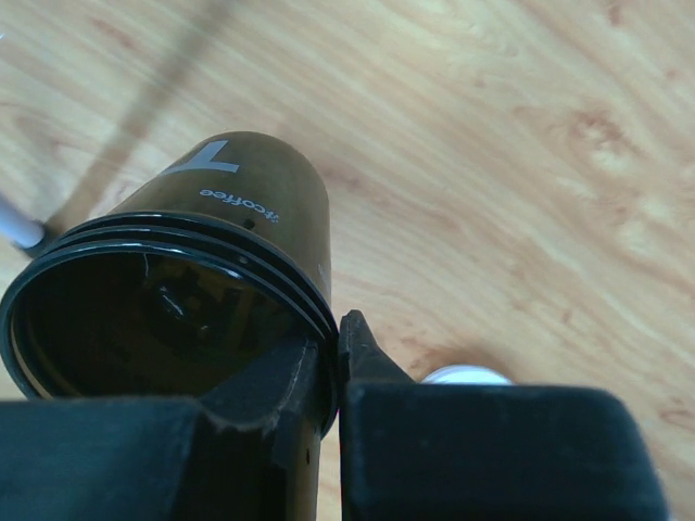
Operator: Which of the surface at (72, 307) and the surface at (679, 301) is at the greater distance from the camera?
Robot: The surface at (679, 301).
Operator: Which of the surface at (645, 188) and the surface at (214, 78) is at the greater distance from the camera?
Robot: The surface at (645, 188).
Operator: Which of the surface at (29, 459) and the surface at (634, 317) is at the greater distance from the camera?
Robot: The surface at (634, 317).
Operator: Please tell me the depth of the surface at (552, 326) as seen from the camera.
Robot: 32.3cm.
